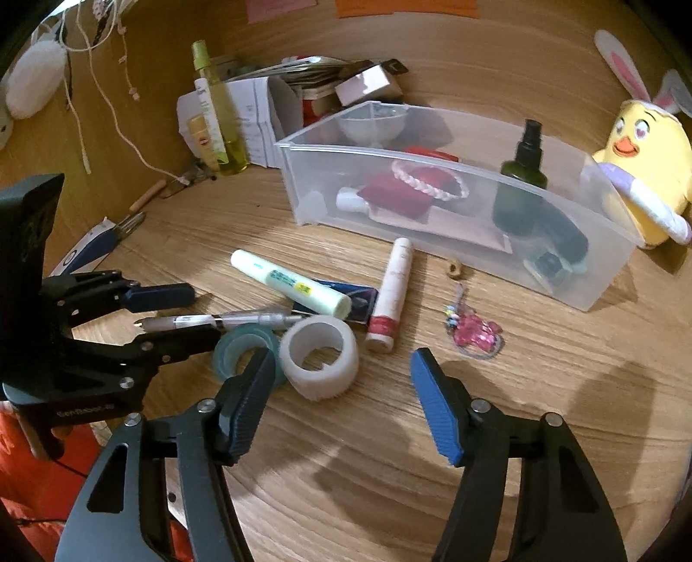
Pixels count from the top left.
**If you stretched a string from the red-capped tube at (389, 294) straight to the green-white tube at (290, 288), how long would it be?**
6 centimeters

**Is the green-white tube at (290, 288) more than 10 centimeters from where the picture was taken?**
yes

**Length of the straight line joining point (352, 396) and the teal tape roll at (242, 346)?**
7 centimeters

